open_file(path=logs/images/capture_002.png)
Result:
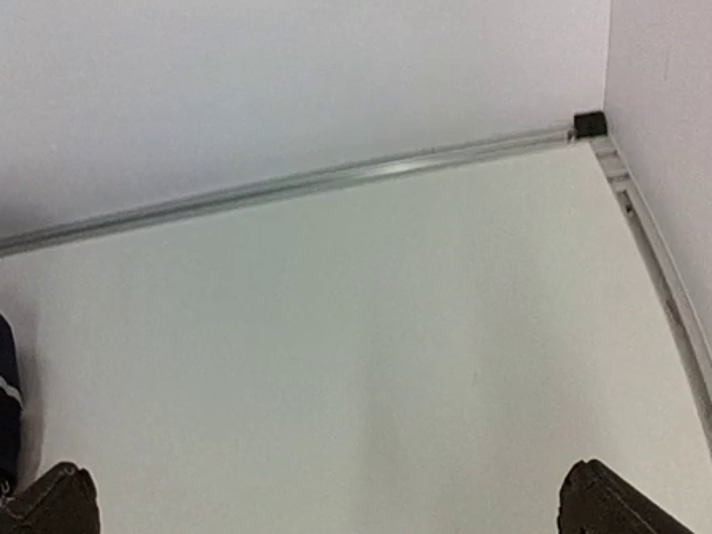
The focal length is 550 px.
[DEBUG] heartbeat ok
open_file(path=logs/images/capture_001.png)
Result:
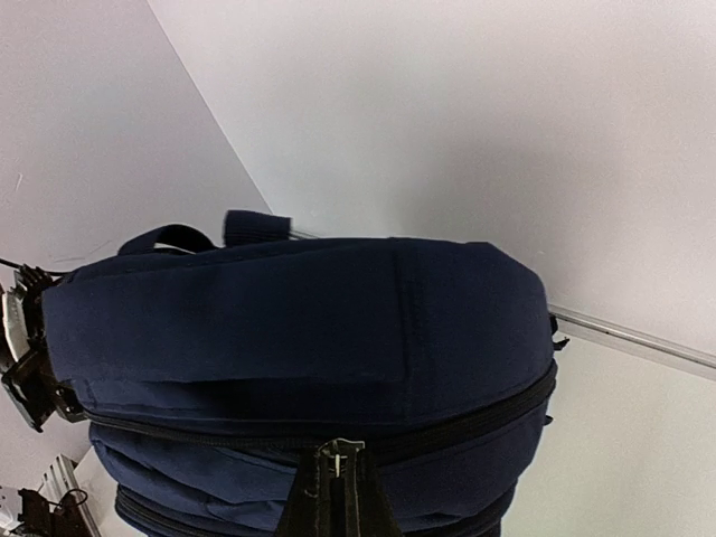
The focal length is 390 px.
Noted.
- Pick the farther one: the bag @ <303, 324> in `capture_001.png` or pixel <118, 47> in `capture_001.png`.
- pixel <118, 47> in `capture_001.png`
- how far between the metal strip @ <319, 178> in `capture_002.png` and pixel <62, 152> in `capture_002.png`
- 26.4 cm
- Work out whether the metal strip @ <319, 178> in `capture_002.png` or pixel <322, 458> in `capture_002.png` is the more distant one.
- the metal strip @ <319, 178> in `capture_002.png`
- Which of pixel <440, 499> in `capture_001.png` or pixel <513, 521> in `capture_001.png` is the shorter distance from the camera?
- pixel <440, 499> in `capture_001.png`
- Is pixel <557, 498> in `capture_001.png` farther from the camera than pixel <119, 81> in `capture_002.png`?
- no
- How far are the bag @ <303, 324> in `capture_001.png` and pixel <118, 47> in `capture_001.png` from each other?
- 70.2 cm
